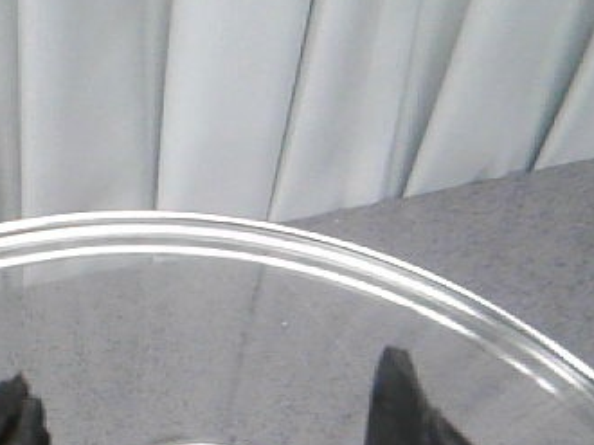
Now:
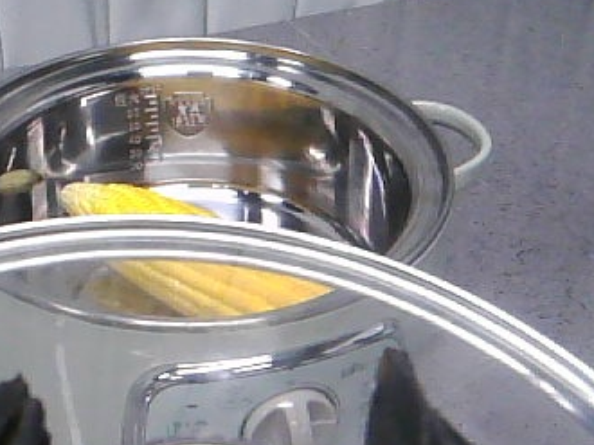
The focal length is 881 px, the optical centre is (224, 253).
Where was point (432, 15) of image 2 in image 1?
[438, 227]
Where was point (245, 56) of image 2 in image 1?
out of view
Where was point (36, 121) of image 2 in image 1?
out of view
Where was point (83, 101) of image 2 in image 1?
out of view
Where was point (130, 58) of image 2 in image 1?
out of view
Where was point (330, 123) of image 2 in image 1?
out of view
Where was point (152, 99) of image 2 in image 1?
out of view
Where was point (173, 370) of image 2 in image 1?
out of view
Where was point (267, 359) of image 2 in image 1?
out of view
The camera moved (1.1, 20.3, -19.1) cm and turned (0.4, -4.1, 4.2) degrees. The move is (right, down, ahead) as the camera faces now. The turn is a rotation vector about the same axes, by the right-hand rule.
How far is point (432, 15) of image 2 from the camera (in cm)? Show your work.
Match in image 1: (438, 227)
Lens distortion: small
With the camera's turn undone = (438, 227) rotated by (-0.4, 4.1, -4.2) degrees = (504, 214)
Shift in y = 214 − 15 = 199 px
Pixels from centre = 214 − 253 = -39 px
Depth = (focal length × move down − pixels from centre × move ahead) / shift = (881 × 20.3 − (-39) × (-19.1)) / 199 = (17884.3 − 744.9) / 199 = 17139.4 / 199 = 86.1 cm
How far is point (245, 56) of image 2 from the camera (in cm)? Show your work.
Match in image 1: out of view, so can't triangulate
Depth by eye ≈ 48.7 cm
